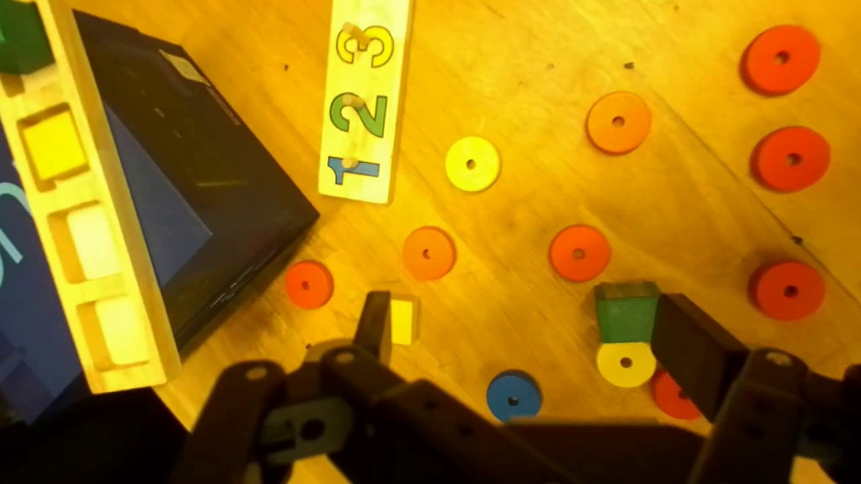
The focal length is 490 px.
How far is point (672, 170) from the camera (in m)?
0.305
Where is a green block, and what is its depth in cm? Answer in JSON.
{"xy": [626, 301], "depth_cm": 28.5}
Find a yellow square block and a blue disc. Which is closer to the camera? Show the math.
Yellow square block: pixel (52, 142), depth ~ 25.6 cm
Blue disc: pixel (512, 390), depth ~ 34.4 cm
Depths: 25.6 < 34.4
Closer to the camera: yellow square block
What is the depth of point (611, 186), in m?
0.316
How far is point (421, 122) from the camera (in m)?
0.341
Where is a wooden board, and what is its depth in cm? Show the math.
Pixel: (366, 69)
Endpoints: (325, 95), (401, 102)
Span in pixels = sqrt((401 - 325)**2 + (102 - 95)**2) = 76 px
Real span ~ 5.5 cm
Distance = focal length * real span / span in pixels = 490 * 5.5 / 76 = 35.5 cm
